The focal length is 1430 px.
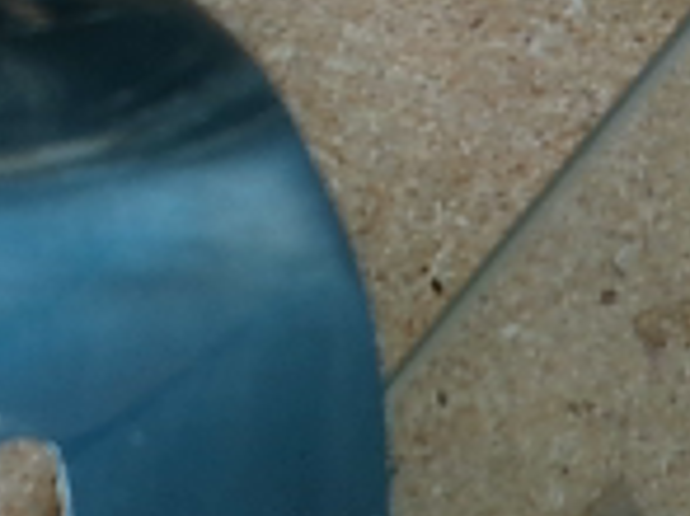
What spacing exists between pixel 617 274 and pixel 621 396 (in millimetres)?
18

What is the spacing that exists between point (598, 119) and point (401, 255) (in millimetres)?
34

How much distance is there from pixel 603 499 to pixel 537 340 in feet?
0.084

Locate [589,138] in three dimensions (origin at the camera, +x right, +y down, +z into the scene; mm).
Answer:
(34, -17, 206)

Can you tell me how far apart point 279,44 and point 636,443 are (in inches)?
3.04

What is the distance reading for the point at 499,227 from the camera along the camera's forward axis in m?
0.204

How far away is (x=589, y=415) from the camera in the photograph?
210 millimetres

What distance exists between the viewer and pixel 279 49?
0.193 meters

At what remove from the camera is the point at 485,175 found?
0.203m

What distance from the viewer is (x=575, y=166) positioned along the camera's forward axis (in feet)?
0.675

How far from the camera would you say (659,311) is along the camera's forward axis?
8.30 inches

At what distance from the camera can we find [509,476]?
0.208m

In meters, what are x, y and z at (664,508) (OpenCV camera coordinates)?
(0.046, 0.036, 0.214)

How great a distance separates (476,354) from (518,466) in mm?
18

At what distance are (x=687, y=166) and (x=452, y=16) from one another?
4.1 cm

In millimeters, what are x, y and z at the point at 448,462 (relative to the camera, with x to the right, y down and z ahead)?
(14, 29, 205)

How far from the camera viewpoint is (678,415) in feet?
0.699

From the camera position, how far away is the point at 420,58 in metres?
0.198
